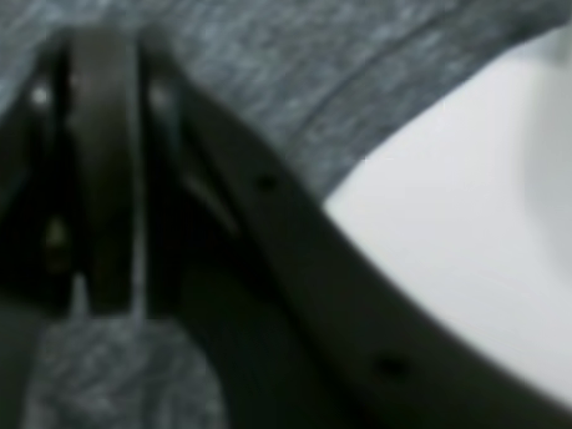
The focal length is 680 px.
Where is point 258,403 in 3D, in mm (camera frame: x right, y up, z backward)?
(-4, -20, -79)

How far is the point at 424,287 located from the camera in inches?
7.54

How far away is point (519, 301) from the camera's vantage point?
0.203 m

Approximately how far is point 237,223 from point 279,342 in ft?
0.048

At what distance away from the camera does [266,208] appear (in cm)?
7.9

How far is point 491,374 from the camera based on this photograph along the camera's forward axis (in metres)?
0.063

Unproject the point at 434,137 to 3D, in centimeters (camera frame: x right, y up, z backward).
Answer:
(3.8, 2.1, -19.7)

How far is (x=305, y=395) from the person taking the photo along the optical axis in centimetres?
6.7

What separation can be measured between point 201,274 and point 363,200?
0.333 feet

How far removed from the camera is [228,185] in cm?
8.2

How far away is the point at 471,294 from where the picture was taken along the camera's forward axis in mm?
197

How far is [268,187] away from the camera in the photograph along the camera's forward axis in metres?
0.084

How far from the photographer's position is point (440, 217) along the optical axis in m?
0.196

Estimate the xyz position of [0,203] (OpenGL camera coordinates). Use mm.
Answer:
(-32, 1, -73)
